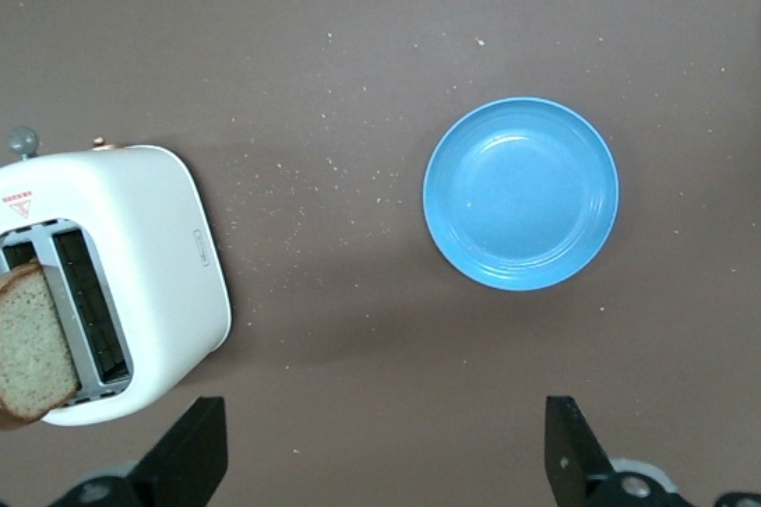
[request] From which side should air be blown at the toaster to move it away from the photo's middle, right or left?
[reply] Right
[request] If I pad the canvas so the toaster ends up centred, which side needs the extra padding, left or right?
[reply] Left
